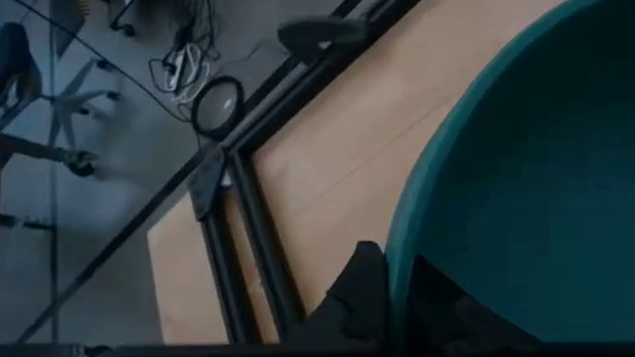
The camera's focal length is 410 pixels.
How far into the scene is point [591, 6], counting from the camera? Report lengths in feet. 0.3 ft
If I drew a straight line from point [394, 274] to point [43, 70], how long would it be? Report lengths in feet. 13.0 ft
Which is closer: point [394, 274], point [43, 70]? point [394, 274]
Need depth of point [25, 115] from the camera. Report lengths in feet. 9.6 ft
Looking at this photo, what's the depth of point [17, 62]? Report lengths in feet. 7.9 ft
